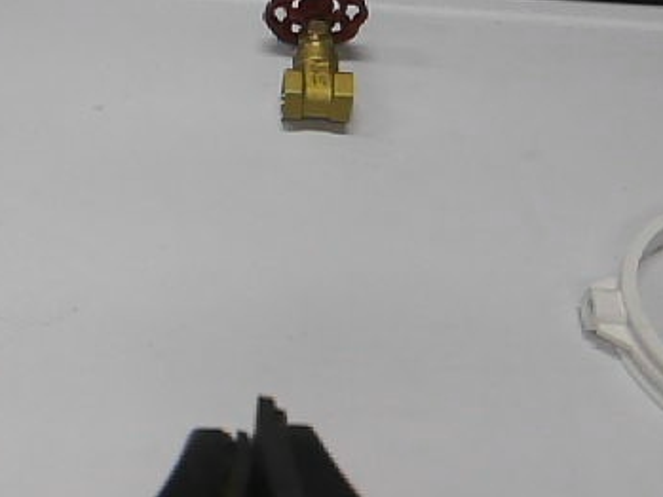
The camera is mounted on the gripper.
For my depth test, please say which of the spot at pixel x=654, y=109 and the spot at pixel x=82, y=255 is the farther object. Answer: the spot at pixel x=654, y=109
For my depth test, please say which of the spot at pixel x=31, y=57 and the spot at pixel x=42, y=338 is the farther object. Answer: the spot at pixel x=31, y=57
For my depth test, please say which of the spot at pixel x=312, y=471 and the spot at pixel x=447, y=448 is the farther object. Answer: the spot at pixel x=447, y=448
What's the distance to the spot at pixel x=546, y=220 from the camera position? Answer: 44.4 cm
